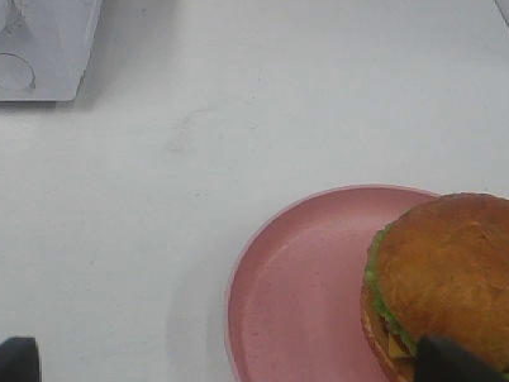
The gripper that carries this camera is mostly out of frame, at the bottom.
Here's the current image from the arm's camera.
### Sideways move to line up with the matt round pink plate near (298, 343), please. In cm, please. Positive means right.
+4.6

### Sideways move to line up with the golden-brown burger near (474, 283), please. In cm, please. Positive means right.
+11.8

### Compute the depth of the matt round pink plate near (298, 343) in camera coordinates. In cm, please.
38.0

